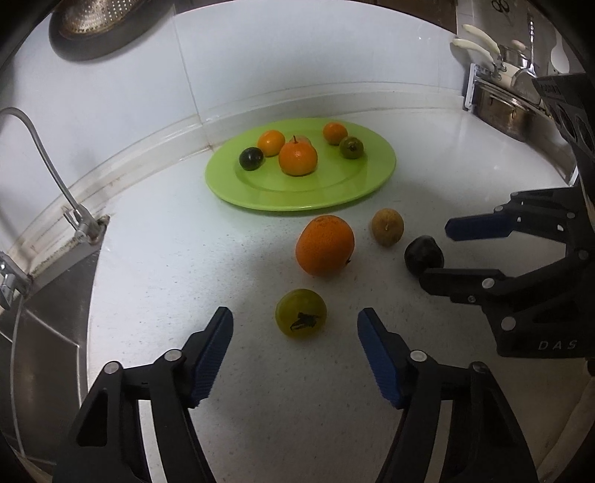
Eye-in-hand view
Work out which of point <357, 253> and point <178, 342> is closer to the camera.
The closer one is point <178, 342>.
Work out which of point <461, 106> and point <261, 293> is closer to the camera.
The closer one is point <261, 293>.
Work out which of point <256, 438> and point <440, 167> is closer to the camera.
The closer one is point <256, 438>.
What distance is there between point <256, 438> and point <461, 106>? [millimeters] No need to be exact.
Straight line: 830 millimeters.
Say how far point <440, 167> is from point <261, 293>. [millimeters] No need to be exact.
It comes to 265 millimeters.
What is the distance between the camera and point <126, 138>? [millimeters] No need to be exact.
257 millimeters, roughly.
